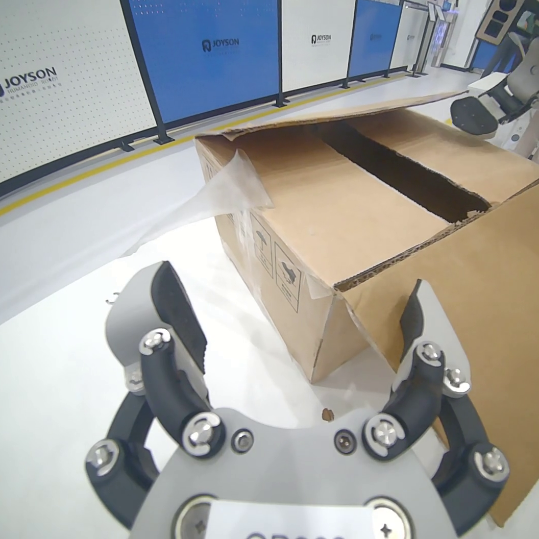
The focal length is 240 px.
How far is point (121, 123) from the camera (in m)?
1.767
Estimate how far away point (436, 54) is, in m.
4.699
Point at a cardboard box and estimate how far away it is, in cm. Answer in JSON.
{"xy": [384, 197], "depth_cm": 19.3}
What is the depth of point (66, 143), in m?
1.577
